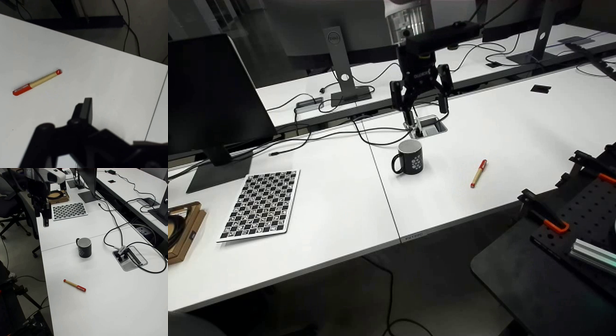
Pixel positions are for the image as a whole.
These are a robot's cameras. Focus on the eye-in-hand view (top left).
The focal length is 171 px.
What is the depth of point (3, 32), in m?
0.430
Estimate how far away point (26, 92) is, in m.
0.444
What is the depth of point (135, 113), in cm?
45.4
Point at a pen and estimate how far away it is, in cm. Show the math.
Pixel: (37, 82)
Edges: (13, 94), (61, 70)
Apparent size = √((61 - 13)² + (94 - 70)²) = 54 px
Actual size ≈ 13.5 cm
Distance from the camera = focal length × actual size / apparent size = 171 × 13.5 / 54 = 42.8 cm
